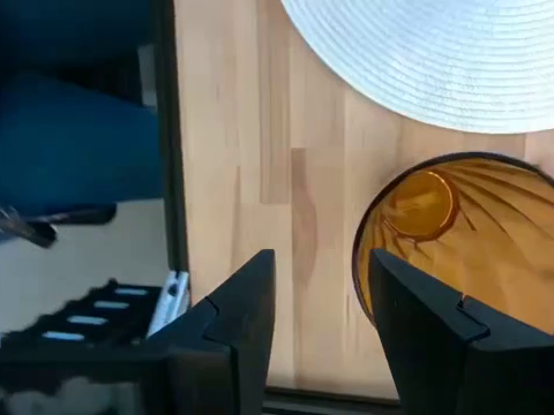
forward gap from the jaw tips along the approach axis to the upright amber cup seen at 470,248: 17.0 cm.
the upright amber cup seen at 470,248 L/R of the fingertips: Right.
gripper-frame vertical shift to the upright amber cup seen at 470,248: Down 8.0 cm.
